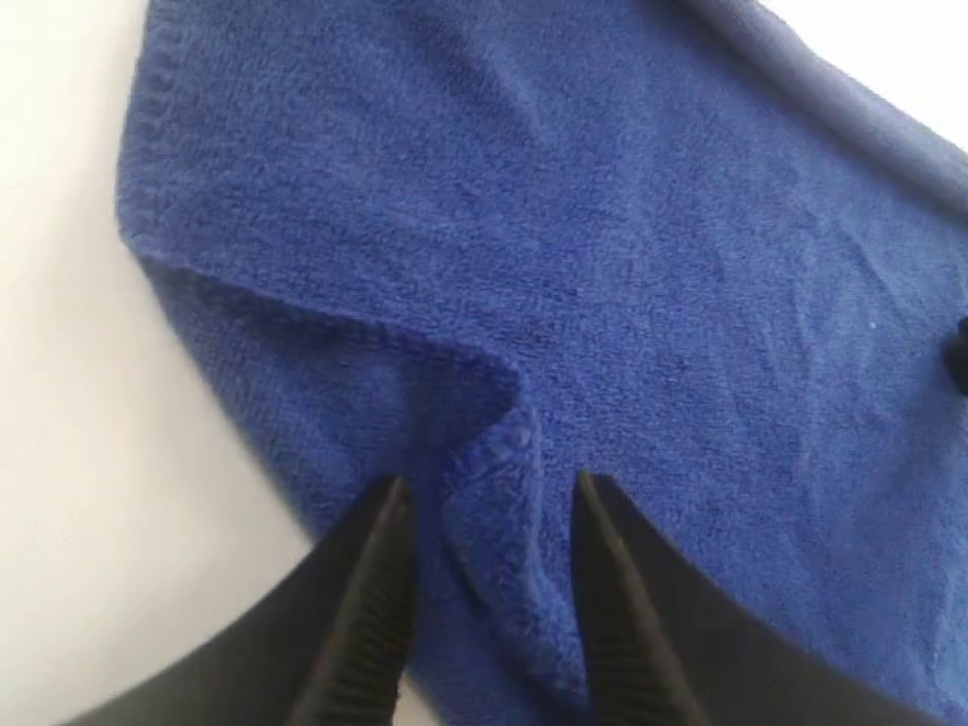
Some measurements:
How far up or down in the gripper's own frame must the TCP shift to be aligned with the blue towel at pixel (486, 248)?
Up: 3.2 centimeters.
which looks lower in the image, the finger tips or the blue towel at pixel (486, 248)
The finger tips.
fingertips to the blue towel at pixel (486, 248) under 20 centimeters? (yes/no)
Yes.
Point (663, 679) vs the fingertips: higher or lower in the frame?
Lower.
